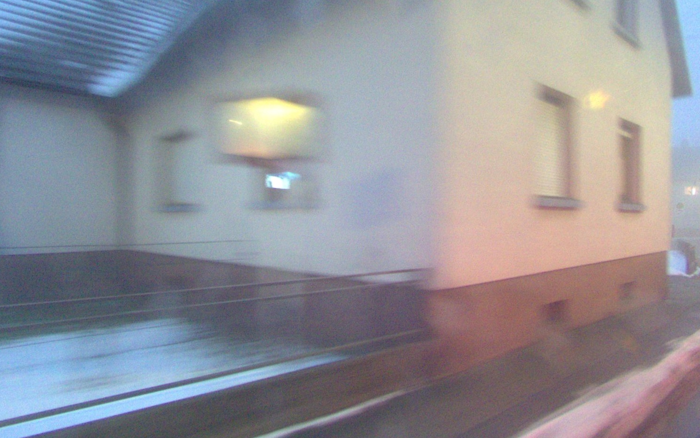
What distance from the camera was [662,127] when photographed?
367 inches

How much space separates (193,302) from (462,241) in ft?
17.4

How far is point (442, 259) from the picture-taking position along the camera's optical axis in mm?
4421

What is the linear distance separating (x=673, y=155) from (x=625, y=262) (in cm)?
340

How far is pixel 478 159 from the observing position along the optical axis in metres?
4.82

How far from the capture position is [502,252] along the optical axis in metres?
5.10

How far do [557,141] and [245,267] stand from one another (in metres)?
4.66

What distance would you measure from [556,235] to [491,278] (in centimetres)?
161

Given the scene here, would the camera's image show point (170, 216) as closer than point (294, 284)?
No

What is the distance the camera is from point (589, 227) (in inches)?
267

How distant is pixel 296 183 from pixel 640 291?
6.27 m

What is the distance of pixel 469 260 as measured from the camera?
15.2ft

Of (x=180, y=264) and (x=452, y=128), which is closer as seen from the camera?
(x=452, y=128)

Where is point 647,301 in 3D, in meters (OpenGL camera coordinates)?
(5.27, -1.42, -8.73)

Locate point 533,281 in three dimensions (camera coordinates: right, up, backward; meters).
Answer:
(2.11, -0.70, -5.60)

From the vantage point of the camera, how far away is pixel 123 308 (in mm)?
8616

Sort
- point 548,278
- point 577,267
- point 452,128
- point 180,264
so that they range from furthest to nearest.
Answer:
point 180,264 > point 577,267 > point 548,278 > point 452,128

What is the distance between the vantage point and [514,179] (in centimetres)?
531

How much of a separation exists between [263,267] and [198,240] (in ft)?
6.71

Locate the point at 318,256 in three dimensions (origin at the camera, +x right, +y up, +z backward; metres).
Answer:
(-0.39, -0.44, -5.68)

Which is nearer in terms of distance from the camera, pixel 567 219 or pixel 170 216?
pixel 567 219

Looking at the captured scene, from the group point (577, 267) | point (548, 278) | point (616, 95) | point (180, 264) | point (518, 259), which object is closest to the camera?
point (518, 259)

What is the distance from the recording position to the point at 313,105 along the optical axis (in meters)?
3.43
